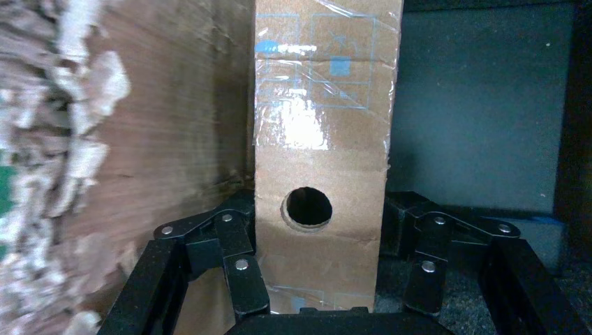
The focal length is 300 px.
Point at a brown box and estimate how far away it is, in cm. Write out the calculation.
Position in the image: (327, 42)
Opposite edges: (255, 155), (386, 156)
Size in pixels = √((386 − 255)² + (156 − 155)²) = 131 px
True size ≈ 5.3 cm
Depth = focal length × true size / size in pixels = 300 × 5.3 / 131 = 12.1 cm
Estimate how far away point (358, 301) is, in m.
0.13
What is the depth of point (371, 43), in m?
0.11
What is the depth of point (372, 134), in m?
0.12
